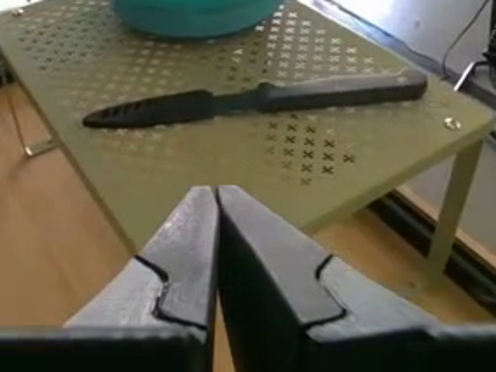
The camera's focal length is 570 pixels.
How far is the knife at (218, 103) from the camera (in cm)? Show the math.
Actual span ~ 21.5 cm
Opposite edges: (84, 117), (426, 82)
Apparent span = sqrt((426 - 84)**2 + (117 - 82)**2) = 344 px
Distance from the camera = focal length * actual span / apparent span = 570 * 21.5 / 344 = 35.6 cm
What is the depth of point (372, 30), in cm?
227.5
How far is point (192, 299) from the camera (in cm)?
6.3
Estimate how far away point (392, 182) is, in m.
0.310
